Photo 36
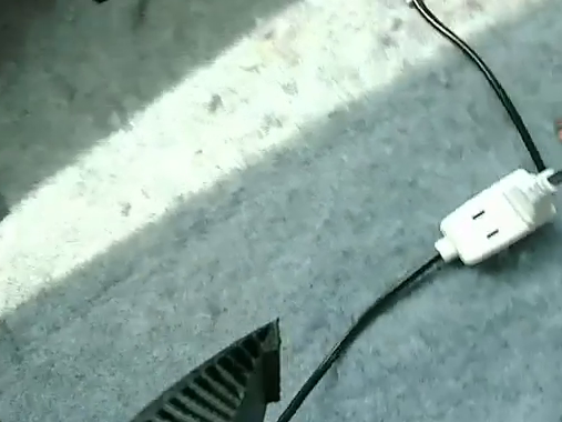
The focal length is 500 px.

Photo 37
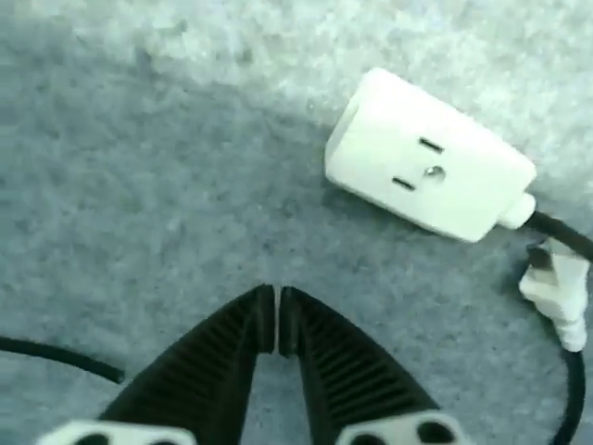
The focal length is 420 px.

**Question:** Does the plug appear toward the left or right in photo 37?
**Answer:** right

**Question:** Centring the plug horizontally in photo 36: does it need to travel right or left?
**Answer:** left

